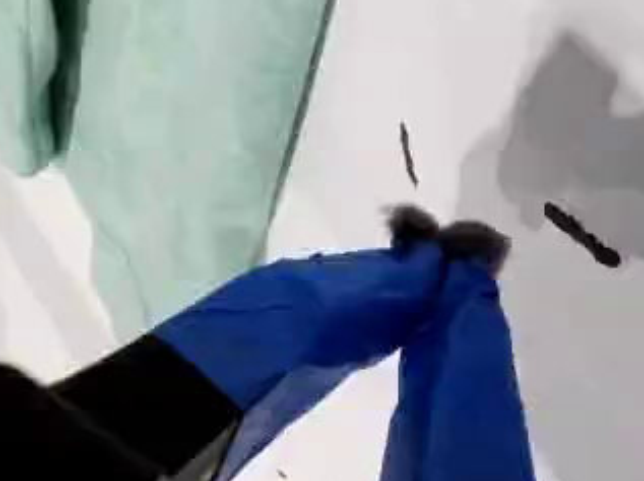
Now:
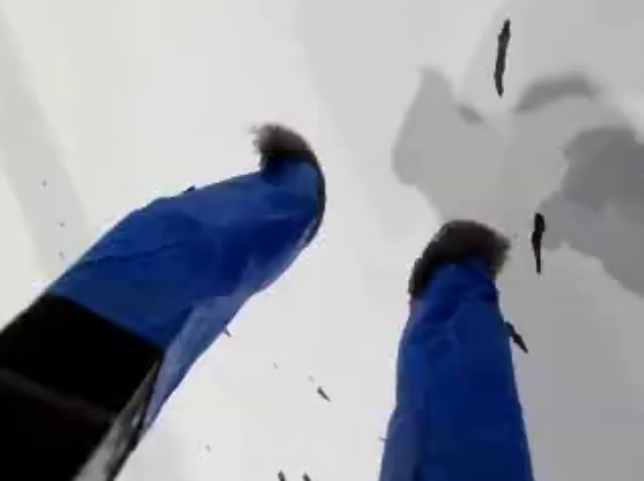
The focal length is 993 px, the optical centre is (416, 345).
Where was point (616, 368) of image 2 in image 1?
[577, 393]
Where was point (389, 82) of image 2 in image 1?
[339, 210]
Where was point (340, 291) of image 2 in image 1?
[353, 408]
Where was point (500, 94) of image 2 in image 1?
[419, 187]
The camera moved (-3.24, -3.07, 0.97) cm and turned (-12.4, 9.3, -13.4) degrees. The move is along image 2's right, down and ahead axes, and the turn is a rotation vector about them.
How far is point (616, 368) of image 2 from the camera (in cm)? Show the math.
Match in image 1: (577, 393)
Lens distortion: small
Without the rotation = (577, 393) rotated by (12.4, -9.3, 13.4) degrees = (426, 196)
Parallax in x = 426 − 616 = -190 px
Pixels from centre = 426 − 416 = 10 px
Depth = (focal length × move right − pixels from centre × move ahead) / parallax = (993 × (-3.24) − 10 × 0.97) / (-190) = (-3217.32 − 9.7) / (-190) = -3227.02 / (-190) = 17.0 cm
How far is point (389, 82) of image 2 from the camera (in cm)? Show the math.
Match in image 1: (339, 210)
Lens distortion: small
Without the rotation = (339, 210) rotated by (12.4, -9.3, 13.4) degrees = (228, -60)
Parallax in x = 228 − 389 = -161 px
Pixels from centre = 228 − 416 = -188 px
Depth = (focal length × move right − pixels from centre × move ahead) / parallax = (993 × (-3.24) − (-188) × 0.97) / (-161) = (-3217.32 − (-182.36)) / (-161) = -3034.96 / (-161) = 18.9 cm
